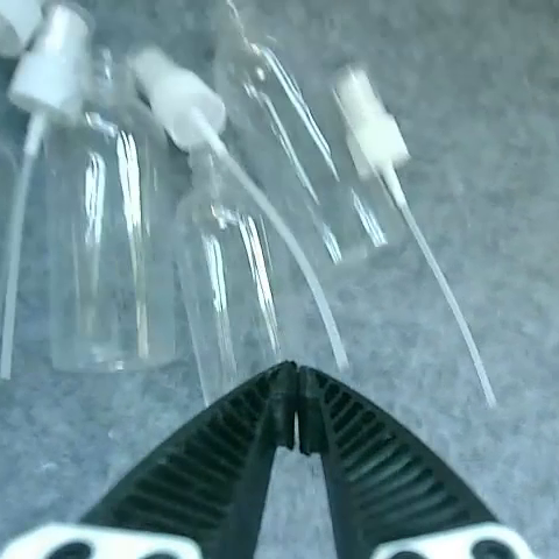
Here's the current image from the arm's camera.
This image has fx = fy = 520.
sensor-to-long tube near x=214, y=142 distance: 21.4 cm
the bottle near x=111, y=291 camera depth: 21.2 cm
longest side of the bottle near x=111, y=291: 13.0 cm
the bottle near x=111, y=291–the long tube near x=214, y=142 distance: 7.3 cm
